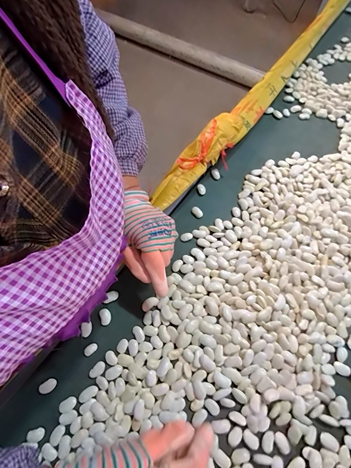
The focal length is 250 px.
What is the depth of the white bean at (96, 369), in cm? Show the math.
Endpoints: (104, 362), (90, 378)
Real size ≈ 2.8 cm
Size in pixels = sqrt((104 - 90)^2 + (378 - 362)^2) = 21 px
Depth = focal length * real size / size in pixels = 250 * 2.8 / 21 = 33.3 cm
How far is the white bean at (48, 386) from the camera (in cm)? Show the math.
Endpoints: (39, 393), (56, 380)
Real size ≈ 2.8 cm
Size in pixels = sqrt((56 - 39)^2 + (393 - 380)^2) = 21 px
Depth = focal length * real size / size in pixels = 250 * 2.8 / 21 = 33.3 cm
